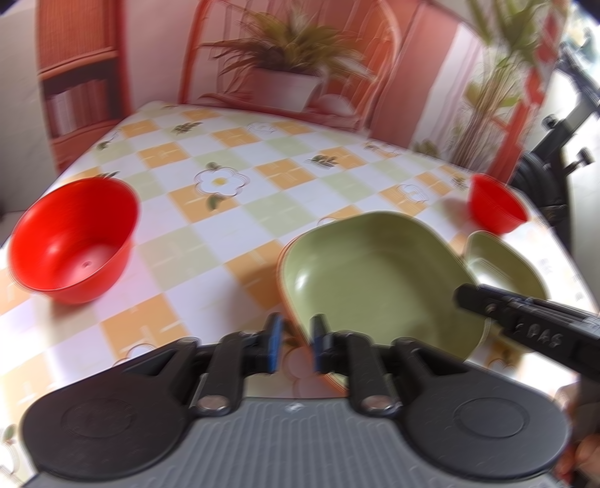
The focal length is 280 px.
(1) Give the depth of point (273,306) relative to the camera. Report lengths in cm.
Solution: 21.1
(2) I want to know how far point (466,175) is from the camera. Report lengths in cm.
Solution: 49.7
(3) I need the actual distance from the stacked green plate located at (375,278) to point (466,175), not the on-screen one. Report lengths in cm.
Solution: 45.2
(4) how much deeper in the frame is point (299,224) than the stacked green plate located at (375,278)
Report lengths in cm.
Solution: 6.3
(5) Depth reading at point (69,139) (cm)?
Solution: 44.1
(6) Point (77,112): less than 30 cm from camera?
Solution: no
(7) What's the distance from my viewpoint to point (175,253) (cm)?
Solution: 22.5
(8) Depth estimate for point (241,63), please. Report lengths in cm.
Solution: 45.2
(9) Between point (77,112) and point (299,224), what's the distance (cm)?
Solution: 56.1
